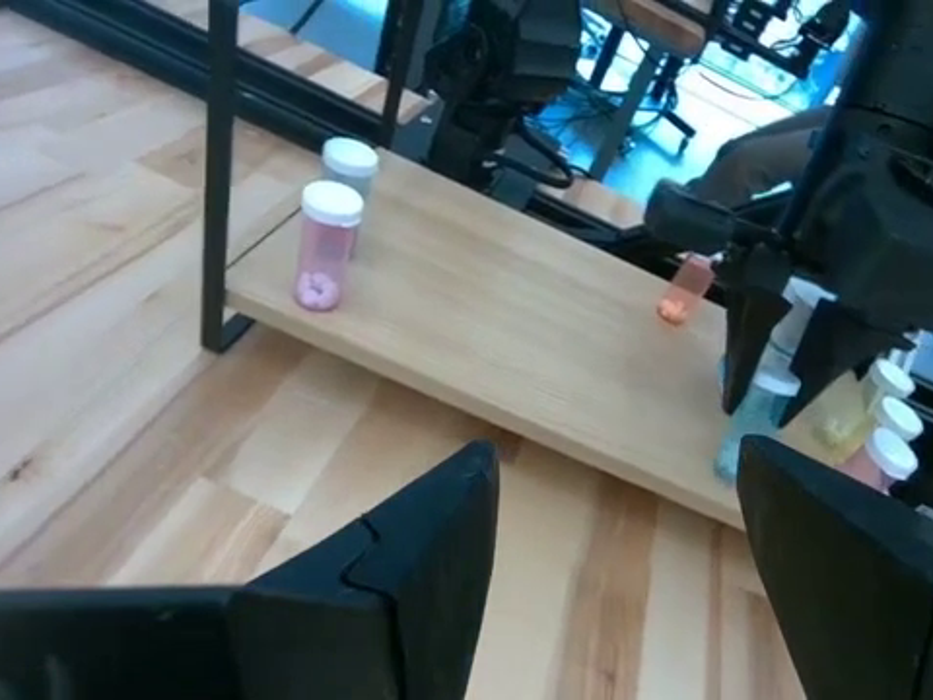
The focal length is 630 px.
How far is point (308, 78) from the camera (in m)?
0.57
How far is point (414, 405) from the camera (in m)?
0.36
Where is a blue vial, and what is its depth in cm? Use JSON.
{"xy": [776, 385], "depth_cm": 32.1}
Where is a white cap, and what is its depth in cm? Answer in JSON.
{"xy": [331, 201], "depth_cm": 28.2}
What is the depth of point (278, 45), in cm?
59.4
